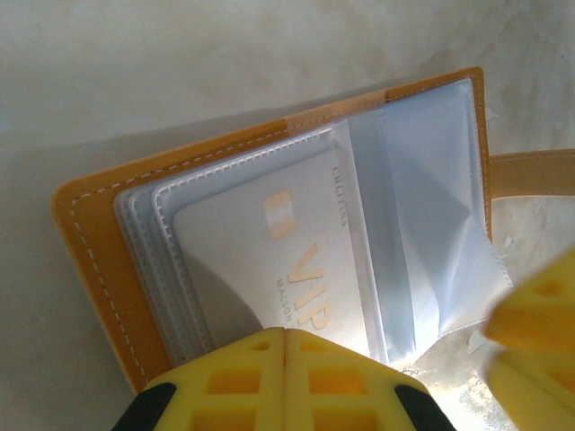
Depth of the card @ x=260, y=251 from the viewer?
~8.8 cm.
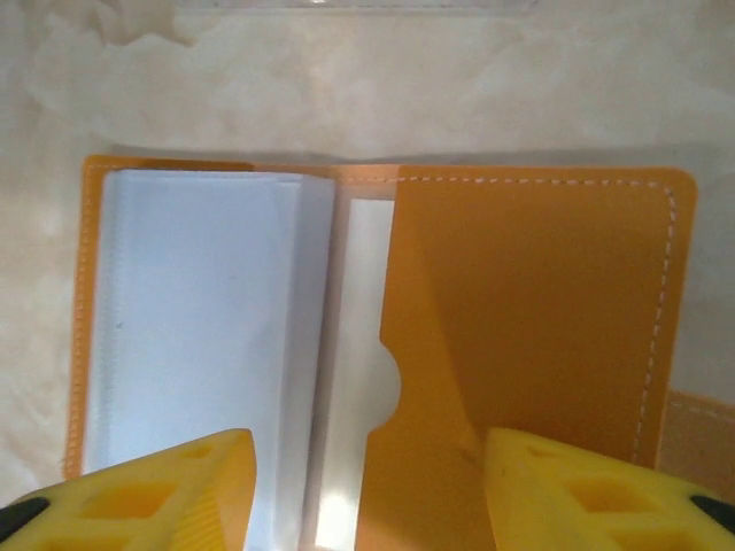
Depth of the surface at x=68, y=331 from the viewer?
~15.2 cm.
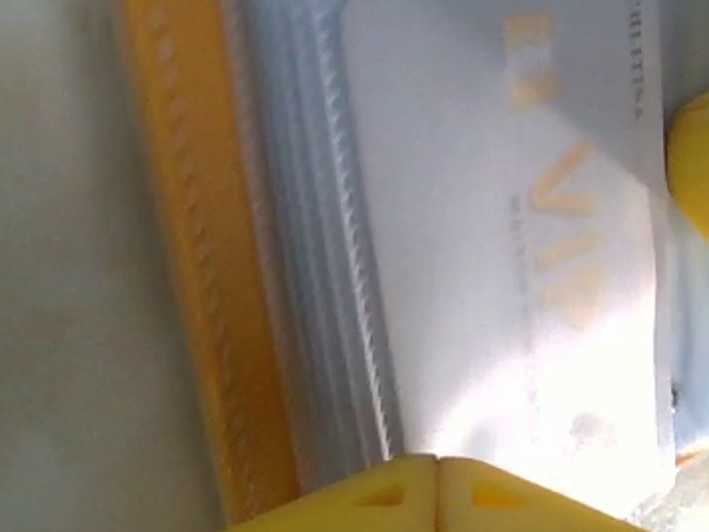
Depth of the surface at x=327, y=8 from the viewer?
~7.9 cm.
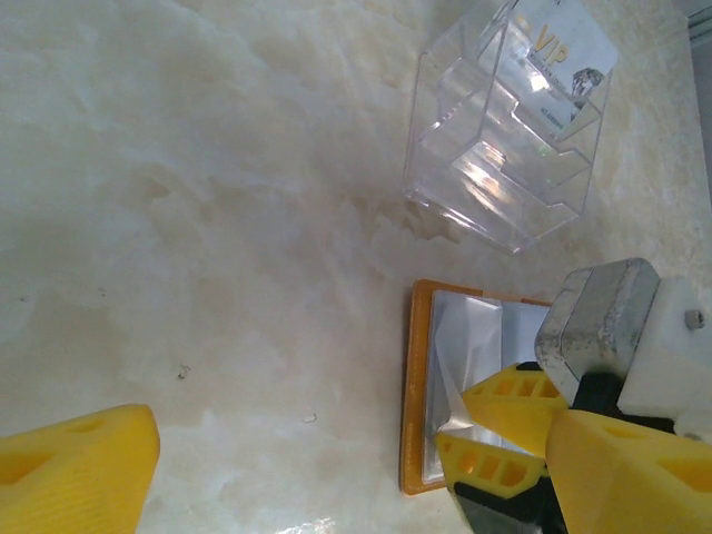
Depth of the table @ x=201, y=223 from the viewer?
~16.5 cm.
